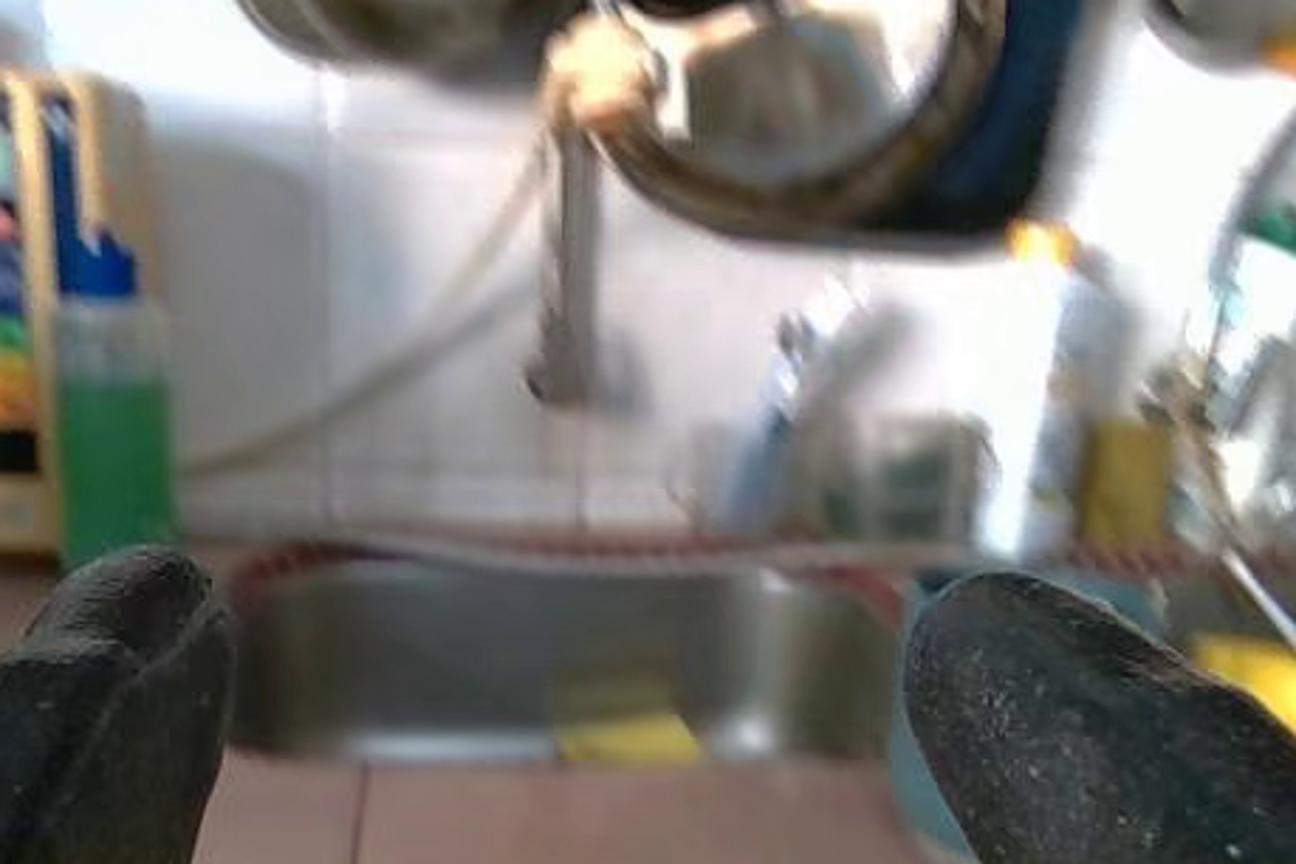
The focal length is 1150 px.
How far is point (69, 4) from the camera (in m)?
0.75
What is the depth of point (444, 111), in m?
0.79
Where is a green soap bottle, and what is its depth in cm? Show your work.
Pixel: (111, 328)
Edges: (59, 403), (166, 399)
Size in the image = sqrt((166 - 59)**2 + (403 - 399)**2) = 107 px
True size ~ 5.2 cm
Depth = focal length * true size / size in the image = 1150 * 5.2 / 107 = 55.9 cm
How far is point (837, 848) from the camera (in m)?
0.40
